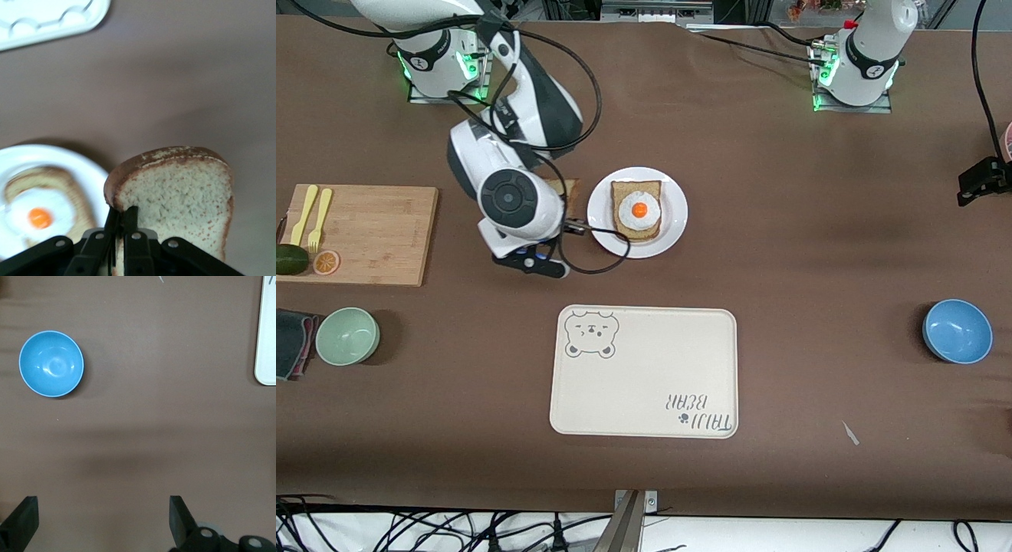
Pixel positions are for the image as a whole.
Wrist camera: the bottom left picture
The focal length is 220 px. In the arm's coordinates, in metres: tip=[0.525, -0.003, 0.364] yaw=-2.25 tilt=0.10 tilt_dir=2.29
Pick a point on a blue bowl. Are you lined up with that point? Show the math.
Blue bowl: pixel (50, 363)
Spot straight below the gripper: (117, 413)
Offset right in the picture ≈ -0.146 m
Offset up in the picture ≈ 0.117 m
Picture right, in the arm's axes = (cos(yaw), sin(yaw)) = (cos(-2.25), sin(-2.25)) = (-0.628, -0.778)
Picture up, in the arm's axes = (-sin(yaw), cos(yaw)) = (0.778, -0.628)
Move = offset right × picture right + offset up × picture up = -0.146 × (-0.628, -0.778) + 0.117 × (0.778, -0.628) = (0.183, 0.040) m
Goal = tip + move = (0.525, -0.003) + (0.183, 0.040) = (0.708, 0.037) m
Length of the move = √(0.183² + 0.040²) = 0.187 m
Lined up (within 0.02 m)? 0.187 ≥ 0.02, so no
